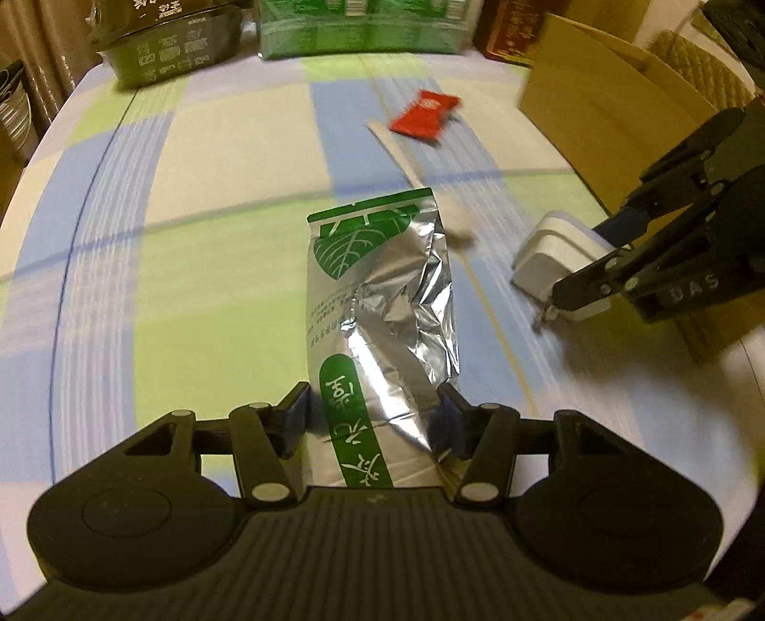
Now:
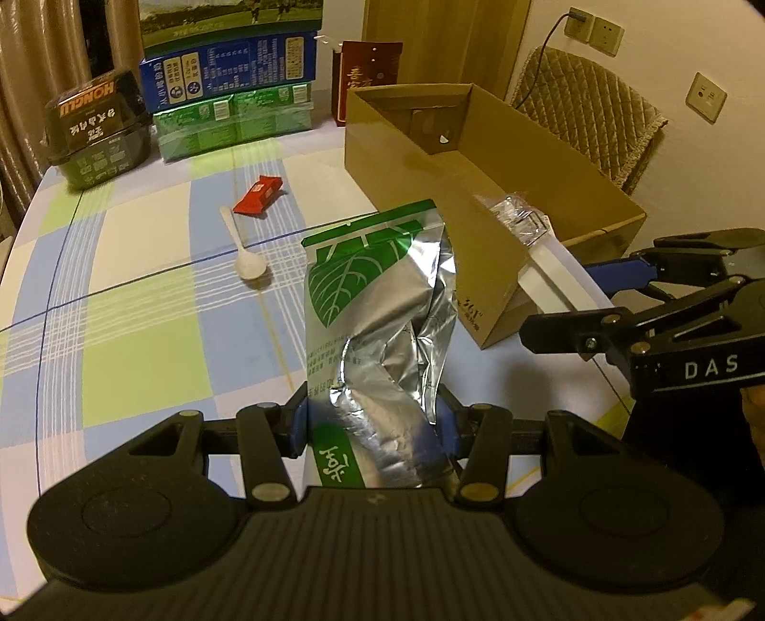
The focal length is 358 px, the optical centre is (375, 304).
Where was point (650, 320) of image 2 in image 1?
on the gripper
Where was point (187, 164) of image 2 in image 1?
[298, 65]
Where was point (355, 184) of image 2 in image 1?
[537, 130]
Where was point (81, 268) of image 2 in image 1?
[132, 187]
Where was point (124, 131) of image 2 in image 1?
[212, 11]
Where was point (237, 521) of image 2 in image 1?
on the gripper
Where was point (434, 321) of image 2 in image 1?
moved
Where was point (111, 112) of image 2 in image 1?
out of view
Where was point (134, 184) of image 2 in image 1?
[218, 81]
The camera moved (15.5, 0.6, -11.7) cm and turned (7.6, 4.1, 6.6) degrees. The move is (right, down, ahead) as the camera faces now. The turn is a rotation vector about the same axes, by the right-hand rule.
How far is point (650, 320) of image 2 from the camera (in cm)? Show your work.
Match in image 1: it moves with the camera, so can't triangulate
Estimated depth ≈ 10.0 cm
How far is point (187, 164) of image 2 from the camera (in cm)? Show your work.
Match in image 1: (298, 65)
Lens distortion: too large to triangulate
Estimated depth ≈ 47.9 cm
